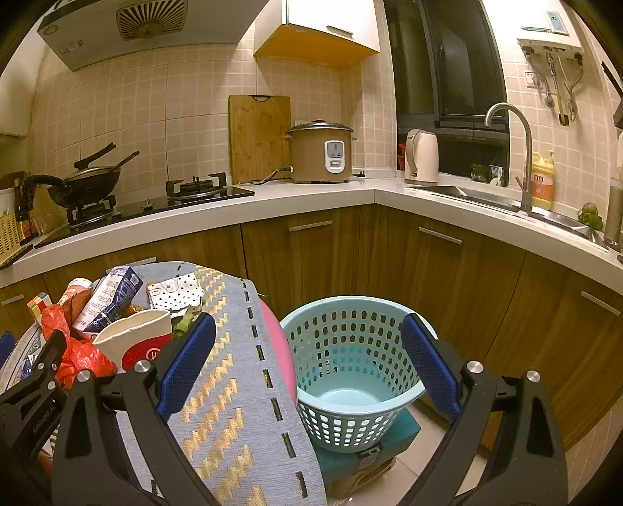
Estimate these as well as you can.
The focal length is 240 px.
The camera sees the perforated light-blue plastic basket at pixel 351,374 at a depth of 0.50 meters.
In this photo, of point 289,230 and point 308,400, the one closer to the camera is point 308,400.
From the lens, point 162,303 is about 0.30 meters away.
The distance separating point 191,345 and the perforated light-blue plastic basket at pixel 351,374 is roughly 0.51 meters.
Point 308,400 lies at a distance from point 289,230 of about 0.48 meters.
